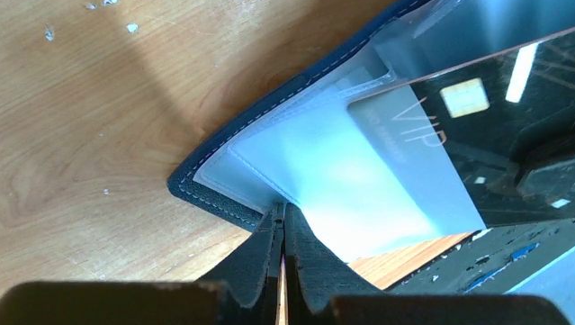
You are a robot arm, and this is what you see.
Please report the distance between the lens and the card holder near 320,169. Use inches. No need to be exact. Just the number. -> 5
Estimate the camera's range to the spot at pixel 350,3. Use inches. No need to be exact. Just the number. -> 5
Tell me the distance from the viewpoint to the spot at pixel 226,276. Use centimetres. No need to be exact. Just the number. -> 8
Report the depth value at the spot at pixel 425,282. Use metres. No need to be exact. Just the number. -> 0.25
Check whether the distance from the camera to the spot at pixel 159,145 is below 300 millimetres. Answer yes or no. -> Yes
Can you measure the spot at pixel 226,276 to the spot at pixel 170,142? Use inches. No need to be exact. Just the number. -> 2
